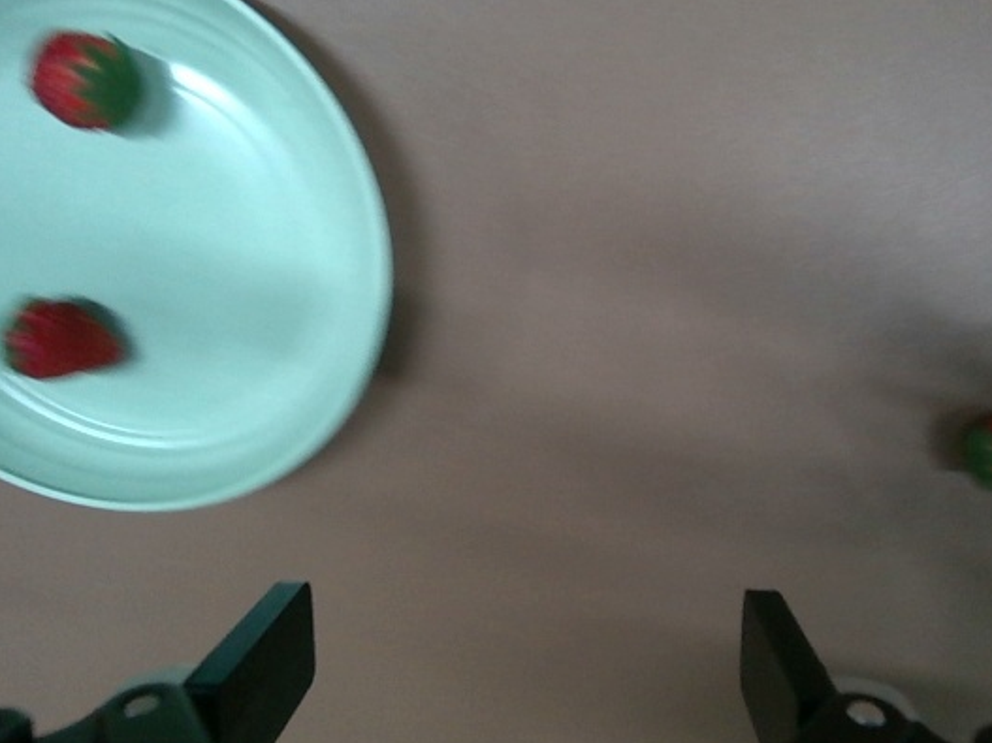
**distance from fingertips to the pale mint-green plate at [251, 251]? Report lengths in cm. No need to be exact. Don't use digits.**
Eighteen centimetres

